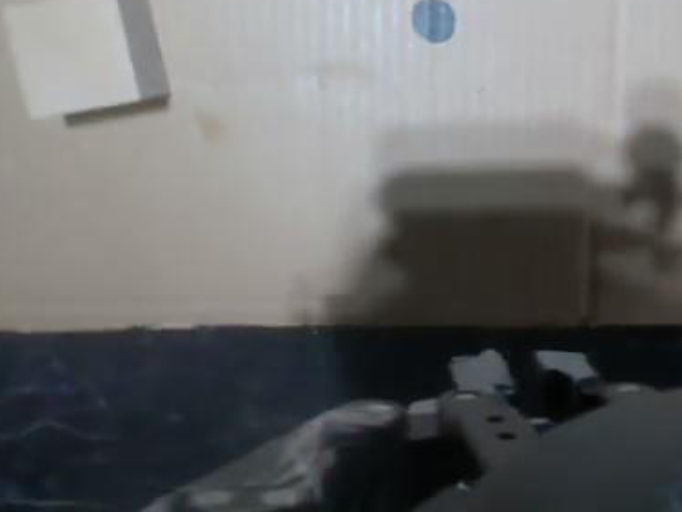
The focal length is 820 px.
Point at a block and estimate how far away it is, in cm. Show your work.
Location: (84, 37)
Opposite edges: (16, 66), (157, 38)
Span in the image = sqrt((157 - 16)^2 + (66 - 38)^2) = 144 px
Actual span ≈ 6.3 cm
Distance = focal length * actual span / span in the image = 820 * 6.3 / 144 = 35.9 cm
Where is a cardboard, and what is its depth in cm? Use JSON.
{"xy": [595, 146], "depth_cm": 40.7}
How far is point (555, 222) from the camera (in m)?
0.415
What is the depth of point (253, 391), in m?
0.437
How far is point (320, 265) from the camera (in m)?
0.423
